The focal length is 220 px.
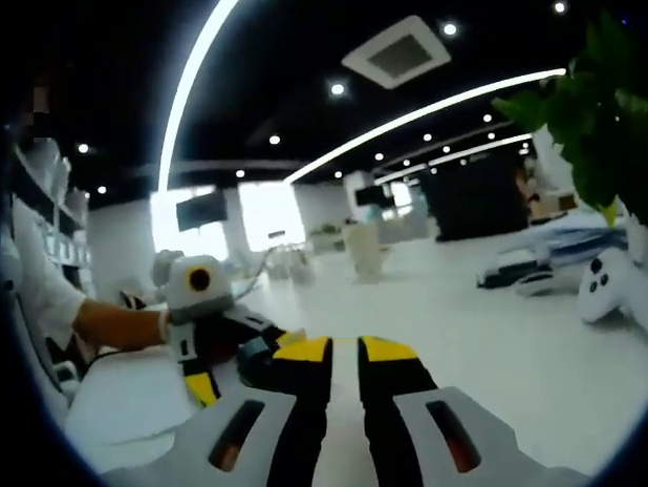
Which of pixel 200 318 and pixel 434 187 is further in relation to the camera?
pixel 434 187

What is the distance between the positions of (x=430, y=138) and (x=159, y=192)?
21.992 ft

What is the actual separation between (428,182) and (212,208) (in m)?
2.201

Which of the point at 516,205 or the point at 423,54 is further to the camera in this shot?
the point at 423,54

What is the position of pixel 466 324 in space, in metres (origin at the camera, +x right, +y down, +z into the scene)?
(0.142, 0.085, 0.182)

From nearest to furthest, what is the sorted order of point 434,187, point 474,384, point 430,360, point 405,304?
point 474,384
point 430,360
point 405,304
point 434,187

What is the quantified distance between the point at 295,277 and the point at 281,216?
5.186 m

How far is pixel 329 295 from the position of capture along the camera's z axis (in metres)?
0.449

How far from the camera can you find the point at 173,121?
6.398 ft

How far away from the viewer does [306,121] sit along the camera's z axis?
11.696 feet

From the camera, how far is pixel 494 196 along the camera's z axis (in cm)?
48.0

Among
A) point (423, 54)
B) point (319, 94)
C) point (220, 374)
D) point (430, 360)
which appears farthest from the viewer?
point (319, 94)

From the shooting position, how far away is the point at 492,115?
3646mm

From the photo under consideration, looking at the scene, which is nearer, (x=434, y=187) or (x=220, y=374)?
(x=220, y=374)

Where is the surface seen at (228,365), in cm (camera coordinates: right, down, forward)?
(-11.5, 14.3, 21.5)

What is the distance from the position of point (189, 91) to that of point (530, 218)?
111.00 inches

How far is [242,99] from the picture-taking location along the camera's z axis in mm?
2485

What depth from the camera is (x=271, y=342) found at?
18.4 cm

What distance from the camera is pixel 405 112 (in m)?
3.573

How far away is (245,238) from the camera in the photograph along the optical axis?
4.929m

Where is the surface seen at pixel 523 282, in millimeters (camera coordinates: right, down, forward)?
(256, 55, 198)

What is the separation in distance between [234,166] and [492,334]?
198.22 inches

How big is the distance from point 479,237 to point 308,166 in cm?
542.7
